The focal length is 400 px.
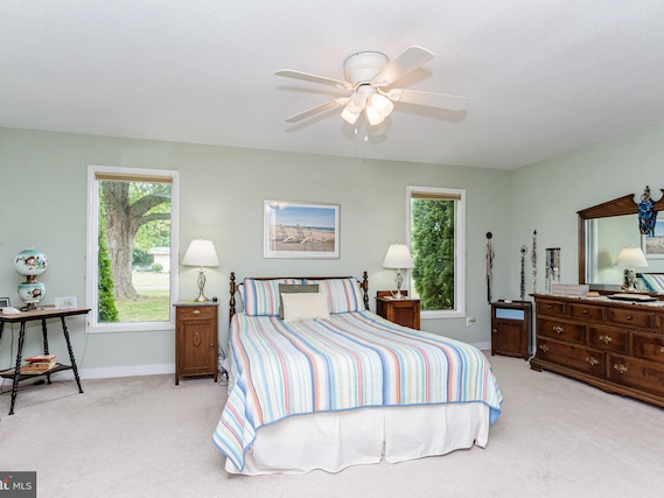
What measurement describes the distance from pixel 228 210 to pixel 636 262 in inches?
172

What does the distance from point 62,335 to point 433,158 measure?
15.4 feet

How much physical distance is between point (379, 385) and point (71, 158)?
3.93 meters

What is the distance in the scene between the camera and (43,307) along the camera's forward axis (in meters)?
3.93

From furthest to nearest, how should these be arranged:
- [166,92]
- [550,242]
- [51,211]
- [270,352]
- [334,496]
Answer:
[550,242]
[51,211]
[166,92]
[270,352]
[334,496]

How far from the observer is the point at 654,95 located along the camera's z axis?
3166 mm

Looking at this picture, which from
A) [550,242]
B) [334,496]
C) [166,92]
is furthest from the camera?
[550,242]

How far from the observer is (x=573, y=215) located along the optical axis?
476 cm

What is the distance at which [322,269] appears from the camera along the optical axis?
494cm

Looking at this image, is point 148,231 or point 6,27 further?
point 148,231

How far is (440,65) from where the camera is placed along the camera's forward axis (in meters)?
2.70

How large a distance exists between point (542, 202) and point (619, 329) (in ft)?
6.77

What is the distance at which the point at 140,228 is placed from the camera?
14.7ft

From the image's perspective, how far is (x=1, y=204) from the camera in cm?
399

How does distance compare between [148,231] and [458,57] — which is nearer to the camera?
[458,57]

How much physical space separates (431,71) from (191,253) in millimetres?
2853

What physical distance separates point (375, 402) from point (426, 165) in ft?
12.3

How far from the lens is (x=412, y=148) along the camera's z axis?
4695 millimetres

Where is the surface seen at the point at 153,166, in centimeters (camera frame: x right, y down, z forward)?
(-198, -92, 440)

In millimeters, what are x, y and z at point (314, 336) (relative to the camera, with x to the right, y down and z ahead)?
(-139, 690, 3138)

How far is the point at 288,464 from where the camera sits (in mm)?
2312

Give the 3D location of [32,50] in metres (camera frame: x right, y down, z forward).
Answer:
(-1.89, -1.25, 2.50)

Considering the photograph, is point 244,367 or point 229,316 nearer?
point 244,367
